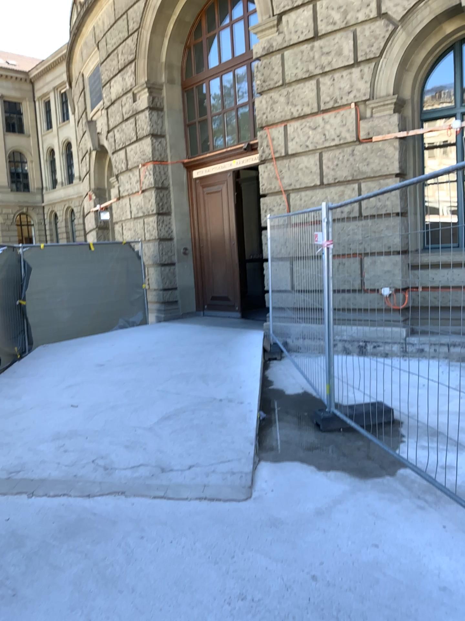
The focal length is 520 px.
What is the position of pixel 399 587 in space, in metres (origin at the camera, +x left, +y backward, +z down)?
(-0.75, -2.35, 1.26)

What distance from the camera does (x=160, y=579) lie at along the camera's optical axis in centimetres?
247

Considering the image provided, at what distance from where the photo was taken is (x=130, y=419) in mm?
4781

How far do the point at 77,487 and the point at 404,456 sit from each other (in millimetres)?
2393

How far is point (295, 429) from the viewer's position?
453cm

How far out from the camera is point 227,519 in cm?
306

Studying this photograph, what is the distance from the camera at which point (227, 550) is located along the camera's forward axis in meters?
2.71

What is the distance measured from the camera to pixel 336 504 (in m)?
3.18

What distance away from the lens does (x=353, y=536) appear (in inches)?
110

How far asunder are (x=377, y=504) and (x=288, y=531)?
64cm

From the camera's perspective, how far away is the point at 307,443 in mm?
4223

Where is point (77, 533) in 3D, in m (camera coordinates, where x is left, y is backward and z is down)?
(0.88, -2.94, 1.27)

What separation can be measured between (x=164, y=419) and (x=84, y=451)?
837mm

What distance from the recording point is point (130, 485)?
3.55 metres

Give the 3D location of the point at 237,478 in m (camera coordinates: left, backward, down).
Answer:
(-0.03, -3.57, 1.16)
